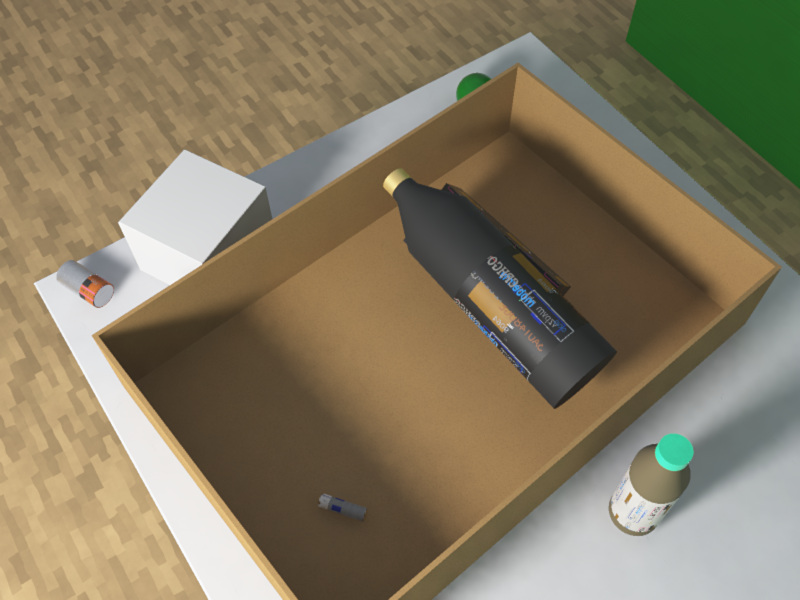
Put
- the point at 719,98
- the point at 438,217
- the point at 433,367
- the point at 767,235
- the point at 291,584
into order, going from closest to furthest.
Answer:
the point at 291,584 < the point at 438,217 < the point at 433,367 < the point at 767,235 < the point at 719,98

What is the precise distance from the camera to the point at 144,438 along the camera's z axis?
3.166ft

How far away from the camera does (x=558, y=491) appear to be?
930 mm

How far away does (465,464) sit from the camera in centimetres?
94.3

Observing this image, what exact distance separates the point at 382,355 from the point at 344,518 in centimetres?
19.4

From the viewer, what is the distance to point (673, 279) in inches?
41.89

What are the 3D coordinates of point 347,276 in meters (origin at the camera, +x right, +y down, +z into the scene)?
(-0.064, -0.028, 1.070)

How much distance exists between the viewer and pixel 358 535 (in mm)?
904

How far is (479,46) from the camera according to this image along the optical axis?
7.115 ft

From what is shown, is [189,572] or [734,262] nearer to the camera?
[734,262]

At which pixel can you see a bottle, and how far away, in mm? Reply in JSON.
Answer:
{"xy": [651, 485], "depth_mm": 801}

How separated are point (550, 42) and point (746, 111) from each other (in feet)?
1.658

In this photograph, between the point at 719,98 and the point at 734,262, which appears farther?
the point at 719,98

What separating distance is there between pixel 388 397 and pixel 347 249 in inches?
8.19

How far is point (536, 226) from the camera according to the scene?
110.7cm

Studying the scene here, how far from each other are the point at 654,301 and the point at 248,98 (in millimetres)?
1317

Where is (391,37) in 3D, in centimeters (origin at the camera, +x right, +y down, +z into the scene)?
(-2.1, -65.0, 218.8)

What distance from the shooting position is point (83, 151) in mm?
2002
